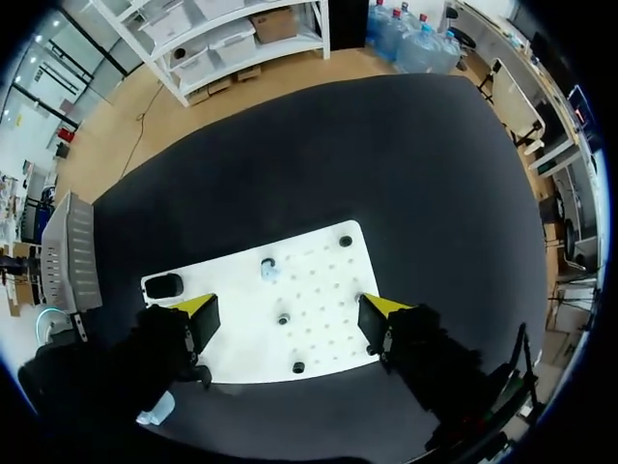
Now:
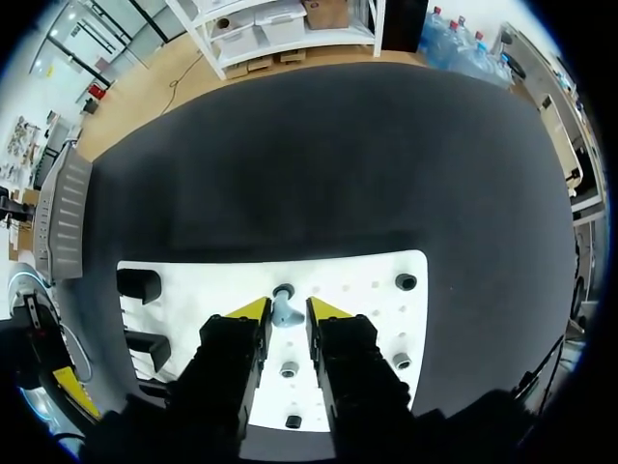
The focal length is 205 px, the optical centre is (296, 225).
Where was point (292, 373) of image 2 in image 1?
[285, 320]
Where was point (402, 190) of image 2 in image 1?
[334, 183]
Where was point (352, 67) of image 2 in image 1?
[292, 97]
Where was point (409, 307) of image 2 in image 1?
[355, 259]
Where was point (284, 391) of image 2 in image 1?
[284, 341]
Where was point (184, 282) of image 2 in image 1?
[200, 275]
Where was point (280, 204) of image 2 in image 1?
[255, 208]
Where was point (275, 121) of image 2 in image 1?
[242, 152]
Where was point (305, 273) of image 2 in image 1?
[279, 248]
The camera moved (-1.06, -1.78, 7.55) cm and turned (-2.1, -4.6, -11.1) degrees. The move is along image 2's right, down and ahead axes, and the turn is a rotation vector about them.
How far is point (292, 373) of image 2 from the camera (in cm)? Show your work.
In image 1: (285, 320)
Lens distortion: too large to triangulate
Estimated depth ≈ 11.4 cm
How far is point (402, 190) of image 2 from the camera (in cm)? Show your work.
In image 1: (334, 183)
Lens distortion: too large to triangulate
Estimated depth ≈ 13.5 cm
